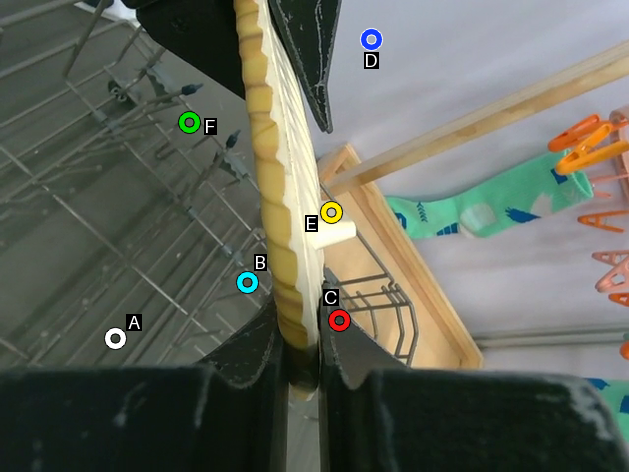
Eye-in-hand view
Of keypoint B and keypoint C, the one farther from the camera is keypoint B.
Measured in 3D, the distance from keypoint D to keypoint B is 14.7 inches.
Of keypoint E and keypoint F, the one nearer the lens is keypoint E.
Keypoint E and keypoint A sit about 12.6 inches from each other.
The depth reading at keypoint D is 20.9 inches.
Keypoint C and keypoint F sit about 18.0 inches from each other.
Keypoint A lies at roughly 14.6 inches from the camera.
